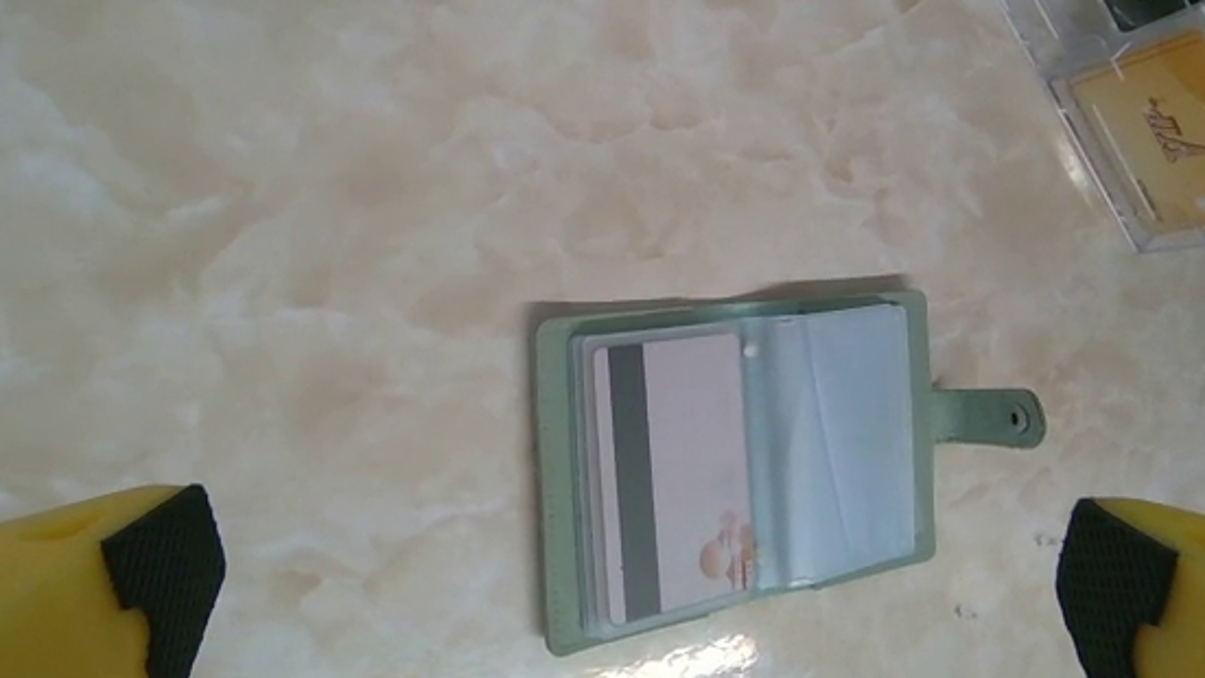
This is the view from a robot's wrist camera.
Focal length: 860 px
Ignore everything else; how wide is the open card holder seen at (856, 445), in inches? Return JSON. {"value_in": 4.1}
